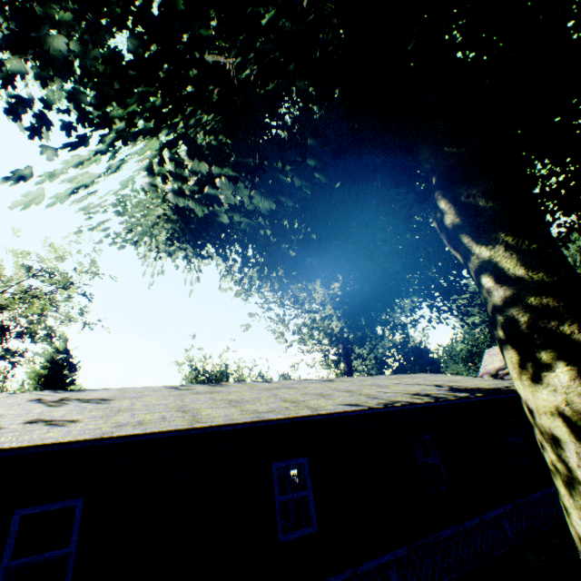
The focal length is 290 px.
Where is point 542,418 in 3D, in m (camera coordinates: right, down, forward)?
(3.49, 1.76, 4.02)

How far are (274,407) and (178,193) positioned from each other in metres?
6.19

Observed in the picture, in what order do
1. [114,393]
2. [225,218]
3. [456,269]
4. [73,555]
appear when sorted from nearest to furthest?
[73,555] < [225,218] < [114,393] < [456,269]

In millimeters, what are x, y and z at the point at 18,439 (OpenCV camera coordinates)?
(-4665, 2562, 4984)

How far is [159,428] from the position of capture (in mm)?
5715

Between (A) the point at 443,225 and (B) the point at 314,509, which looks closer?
(A) the point at 443,225

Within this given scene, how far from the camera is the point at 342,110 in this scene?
506cm

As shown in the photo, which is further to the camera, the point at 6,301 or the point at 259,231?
the point at 6,301

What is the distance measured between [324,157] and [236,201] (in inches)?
145

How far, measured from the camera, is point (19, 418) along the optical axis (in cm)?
646

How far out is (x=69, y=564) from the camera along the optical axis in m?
5.21

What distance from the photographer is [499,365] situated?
110 feet

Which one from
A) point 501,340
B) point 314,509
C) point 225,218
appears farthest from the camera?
point 225,218

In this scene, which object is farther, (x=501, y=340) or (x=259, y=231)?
(x=259, y=231)

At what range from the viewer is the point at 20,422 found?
20.0ft

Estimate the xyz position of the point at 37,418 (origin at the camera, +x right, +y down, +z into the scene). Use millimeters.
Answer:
(-5637, 2844, 6477)

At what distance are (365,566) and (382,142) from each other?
1016 cm

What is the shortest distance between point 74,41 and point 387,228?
14094 mm

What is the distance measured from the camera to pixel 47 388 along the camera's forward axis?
25.6m

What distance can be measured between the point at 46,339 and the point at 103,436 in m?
17.7

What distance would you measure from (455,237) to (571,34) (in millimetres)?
12004

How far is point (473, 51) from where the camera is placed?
13539 millimetres

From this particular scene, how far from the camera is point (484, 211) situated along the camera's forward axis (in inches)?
194
